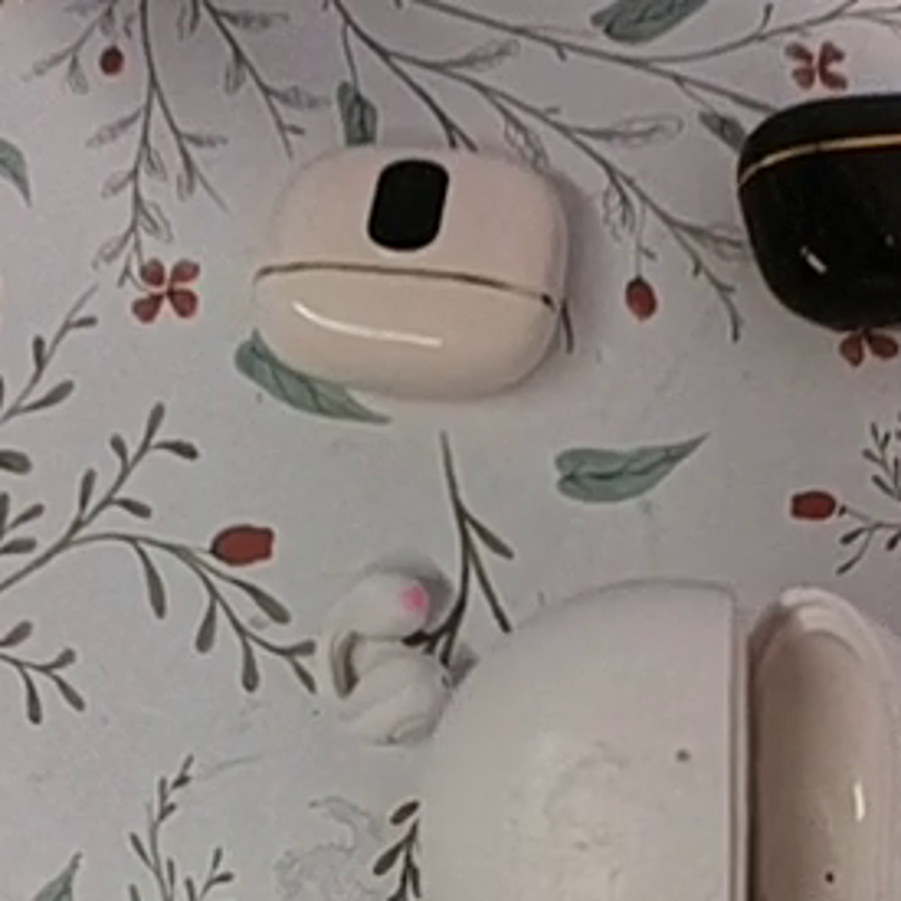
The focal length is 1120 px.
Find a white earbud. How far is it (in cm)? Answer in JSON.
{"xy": [384, 683], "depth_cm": 17.1}
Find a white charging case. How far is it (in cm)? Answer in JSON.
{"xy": [689, 814], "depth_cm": 7.6}
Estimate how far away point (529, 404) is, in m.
0.197
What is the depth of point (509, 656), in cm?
8.4
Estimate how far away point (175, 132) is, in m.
0.210
